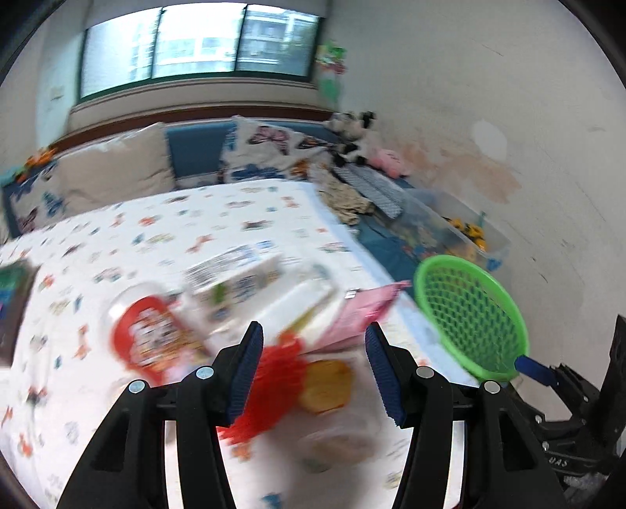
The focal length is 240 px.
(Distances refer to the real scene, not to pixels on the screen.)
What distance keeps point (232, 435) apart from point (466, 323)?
522mm

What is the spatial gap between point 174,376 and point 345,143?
1.438 m

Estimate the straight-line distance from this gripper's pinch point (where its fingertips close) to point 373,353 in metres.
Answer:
0.040

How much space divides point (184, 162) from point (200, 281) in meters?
1.074

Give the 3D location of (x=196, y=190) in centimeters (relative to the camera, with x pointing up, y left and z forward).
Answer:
(17.4, 26.4, 48.7)

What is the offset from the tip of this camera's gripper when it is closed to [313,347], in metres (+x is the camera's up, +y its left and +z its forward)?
(-0.050, -0.002, 0.112)

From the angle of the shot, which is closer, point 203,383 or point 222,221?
point 203,383

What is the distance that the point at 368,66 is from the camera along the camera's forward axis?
1.106 metres

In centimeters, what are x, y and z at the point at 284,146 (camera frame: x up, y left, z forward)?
(60.0, 14.0, 109.6)

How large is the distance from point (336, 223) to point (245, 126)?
2.911ft

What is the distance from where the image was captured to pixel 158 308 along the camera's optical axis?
0.172m

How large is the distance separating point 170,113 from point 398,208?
53.67 inches

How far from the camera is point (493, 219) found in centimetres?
79.1

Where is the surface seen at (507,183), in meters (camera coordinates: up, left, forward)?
(0.334, -0.787, 0.691)

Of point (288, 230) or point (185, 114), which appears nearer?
point (288, 230)

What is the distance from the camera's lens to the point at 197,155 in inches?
39.49

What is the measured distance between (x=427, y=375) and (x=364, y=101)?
1.631 m

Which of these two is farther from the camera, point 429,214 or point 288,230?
point 429,214

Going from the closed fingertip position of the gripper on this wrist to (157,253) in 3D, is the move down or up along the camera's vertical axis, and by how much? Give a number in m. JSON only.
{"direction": "up", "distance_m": 0.054}

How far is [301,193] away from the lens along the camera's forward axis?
21.24 inches

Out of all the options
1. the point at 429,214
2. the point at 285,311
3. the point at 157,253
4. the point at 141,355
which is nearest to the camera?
the point at 141,355

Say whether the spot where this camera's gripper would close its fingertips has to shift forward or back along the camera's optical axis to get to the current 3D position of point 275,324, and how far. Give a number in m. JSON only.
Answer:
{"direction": "forward", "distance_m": 0.103}

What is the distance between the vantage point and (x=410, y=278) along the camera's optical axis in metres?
0.839

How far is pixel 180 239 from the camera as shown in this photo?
35.3 centimetres

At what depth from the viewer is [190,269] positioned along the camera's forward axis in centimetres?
22.1

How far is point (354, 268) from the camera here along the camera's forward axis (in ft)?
1.203

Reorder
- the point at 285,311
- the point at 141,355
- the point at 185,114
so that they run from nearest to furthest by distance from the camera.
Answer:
the point at 141,355
the point at 285,311
the point at 185,114
